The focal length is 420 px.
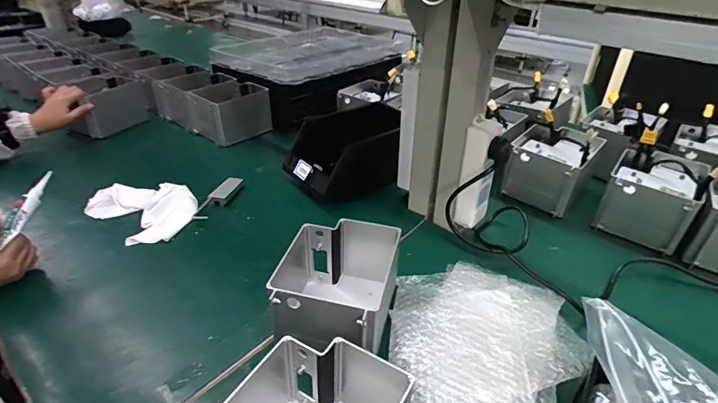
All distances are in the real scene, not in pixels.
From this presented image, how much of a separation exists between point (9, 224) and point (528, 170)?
80.0cm

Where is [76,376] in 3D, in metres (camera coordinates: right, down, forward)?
(-0.322, 0.199, 0.473)

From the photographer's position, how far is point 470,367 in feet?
1.549

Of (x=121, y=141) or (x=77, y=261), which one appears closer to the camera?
(x=77, y=261)

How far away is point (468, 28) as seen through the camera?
0.541m

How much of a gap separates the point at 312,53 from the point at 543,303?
94.0 cm

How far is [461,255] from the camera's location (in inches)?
26.18

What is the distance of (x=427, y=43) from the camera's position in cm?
59.8

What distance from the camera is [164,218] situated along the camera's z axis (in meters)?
0.711

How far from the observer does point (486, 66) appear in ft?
1.864

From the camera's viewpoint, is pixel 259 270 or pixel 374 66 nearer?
pixel 259 270

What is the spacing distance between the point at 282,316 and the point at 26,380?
294 mm

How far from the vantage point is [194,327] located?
1.773ft

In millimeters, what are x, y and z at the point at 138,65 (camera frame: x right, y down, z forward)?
(-608, -376, 1148)

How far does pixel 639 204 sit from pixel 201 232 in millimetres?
720

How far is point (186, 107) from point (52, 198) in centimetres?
36.8

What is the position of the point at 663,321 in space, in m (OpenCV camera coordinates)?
(0.426, 0.168, 0.583)

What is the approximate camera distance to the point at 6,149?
0.849 m

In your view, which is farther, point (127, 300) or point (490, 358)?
point (127, 300)

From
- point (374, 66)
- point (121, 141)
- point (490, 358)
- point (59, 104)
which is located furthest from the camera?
point (374, 66)

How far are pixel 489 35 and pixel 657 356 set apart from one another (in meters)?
0.404

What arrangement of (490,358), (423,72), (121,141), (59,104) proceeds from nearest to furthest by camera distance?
(490,358)
(423,72)
(59,104)
(121,141)

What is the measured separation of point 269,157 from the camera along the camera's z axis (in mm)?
908
